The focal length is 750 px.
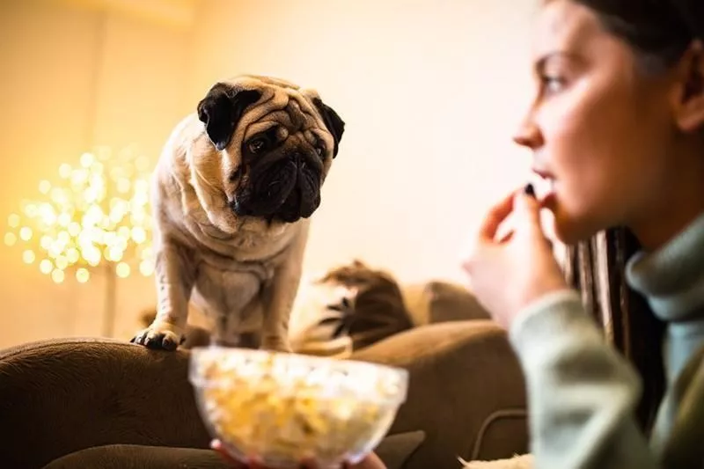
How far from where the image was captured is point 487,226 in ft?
2.42

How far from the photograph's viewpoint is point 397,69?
2.14m

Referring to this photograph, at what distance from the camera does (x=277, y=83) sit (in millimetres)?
1036

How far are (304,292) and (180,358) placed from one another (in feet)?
2.53

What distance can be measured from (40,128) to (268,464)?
280cm

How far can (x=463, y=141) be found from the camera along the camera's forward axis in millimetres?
1991

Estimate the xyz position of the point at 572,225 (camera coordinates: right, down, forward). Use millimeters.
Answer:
(198, -8, 675)

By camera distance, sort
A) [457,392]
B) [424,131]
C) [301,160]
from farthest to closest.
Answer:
[424,131] > [457,392] > [301,160]

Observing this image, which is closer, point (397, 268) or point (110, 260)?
point (397, 268)

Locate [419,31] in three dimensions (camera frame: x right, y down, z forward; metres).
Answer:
(0.19, -0.57, 2.11)

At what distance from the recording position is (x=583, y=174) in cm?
66

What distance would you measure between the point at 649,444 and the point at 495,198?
50.8 inches

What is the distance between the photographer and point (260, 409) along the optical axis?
22.7 inches

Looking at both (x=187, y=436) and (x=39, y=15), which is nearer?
(x=187, y=436)

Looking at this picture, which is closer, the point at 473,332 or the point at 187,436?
the point at 187,436

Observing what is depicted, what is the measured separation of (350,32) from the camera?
2.22 meters

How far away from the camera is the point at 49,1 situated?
305 cm

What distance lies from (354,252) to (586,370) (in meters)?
1.69

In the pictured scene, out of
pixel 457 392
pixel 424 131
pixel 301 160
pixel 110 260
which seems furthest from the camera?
pixel 110 260

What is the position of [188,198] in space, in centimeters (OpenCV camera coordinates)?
(-23, -5, 104)

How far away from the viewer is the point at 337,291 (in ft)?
5.56

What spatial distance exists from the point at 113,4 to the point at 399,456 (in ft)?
8.43

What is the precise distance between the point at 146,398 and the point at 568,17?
69 centimetres
